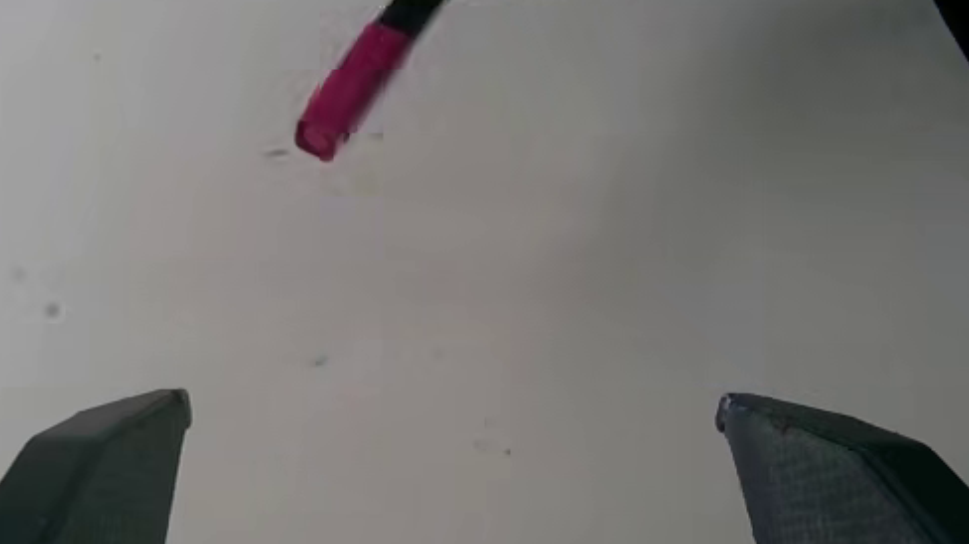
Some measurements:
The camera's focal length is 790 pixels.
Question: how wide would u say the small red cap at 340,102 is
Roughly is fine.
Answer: 1 cm.

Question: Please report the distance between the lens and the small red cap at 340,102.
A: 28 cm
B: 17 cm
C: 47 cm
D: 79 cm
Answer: B

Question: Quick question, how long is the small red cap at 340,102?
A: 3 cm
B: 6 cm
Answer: A

